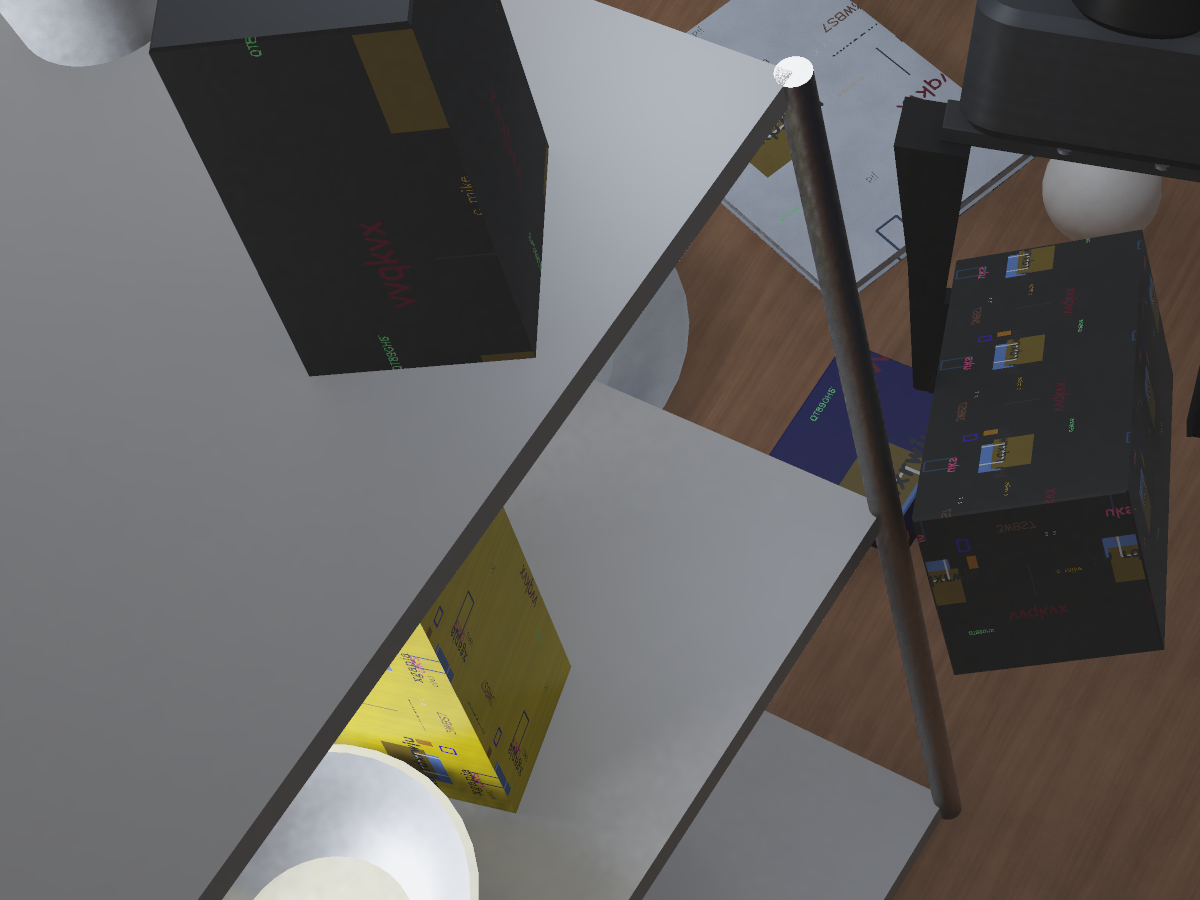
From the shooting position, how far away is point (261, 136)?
0.70 meters

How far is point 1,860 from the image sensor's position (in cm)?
71.9

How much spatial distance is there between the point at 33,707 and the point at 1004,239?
0.74 metres

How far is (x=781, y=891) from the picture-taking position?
119.5 centimetres

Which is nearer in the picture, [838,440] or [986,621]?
[986,621]

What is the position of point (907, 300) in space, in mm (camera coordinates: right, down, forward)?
(150, -73, 1364)

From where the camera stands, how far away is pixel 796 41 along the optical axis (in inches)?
57.34

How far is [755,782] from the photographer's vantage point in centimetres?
122.6

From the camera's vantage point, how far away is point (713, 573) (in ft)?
3.30

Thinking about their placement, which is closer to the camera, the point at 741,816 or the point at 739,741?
the point at 739,741

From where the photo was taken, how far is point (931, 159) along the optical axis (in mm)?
978

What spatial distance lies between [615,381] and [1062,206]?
0.23m

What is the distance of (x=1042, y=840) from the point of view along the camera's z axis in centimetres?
119.6

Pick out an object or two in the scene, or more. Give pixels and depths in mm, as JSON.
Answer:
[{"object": "box", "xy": [1049, 458], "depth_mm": 976}]

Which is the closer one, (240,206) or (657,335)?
(240,206)

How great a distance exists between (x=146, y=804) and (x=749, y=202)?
0.74 metres

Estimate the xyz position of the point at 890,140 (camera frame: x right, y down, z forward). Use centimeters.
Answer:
(14.7, -15.6, 140.8)

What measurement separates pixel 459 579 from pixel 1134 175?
553 mm
